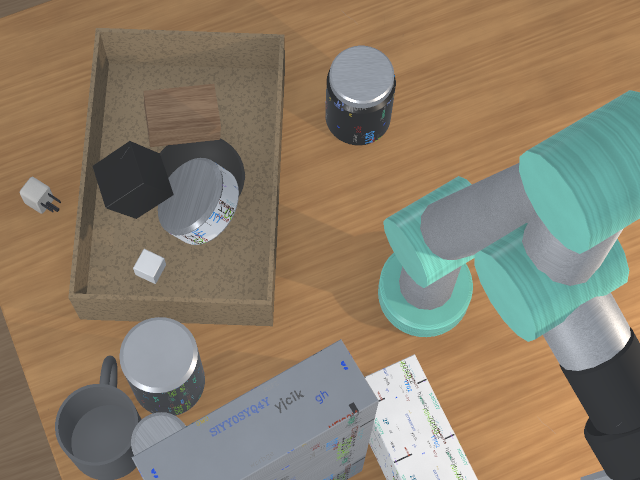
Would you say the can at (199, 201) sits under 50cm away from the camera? No.
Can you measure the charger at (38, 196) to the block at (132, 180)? 13cm.
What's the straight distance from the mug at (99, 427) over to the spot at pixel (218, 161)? 31cm.
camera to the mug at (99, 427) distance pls 135cm.
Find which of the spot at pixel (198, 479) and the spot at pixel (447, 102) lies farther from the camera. The spot at pixel (447, 102).
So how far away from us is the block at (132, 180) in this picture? 133cm.
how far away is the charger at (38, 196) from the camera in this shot 140cm.
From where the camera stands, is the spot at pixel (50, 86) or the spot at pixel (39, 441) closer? The spot at pixel (50, 86).
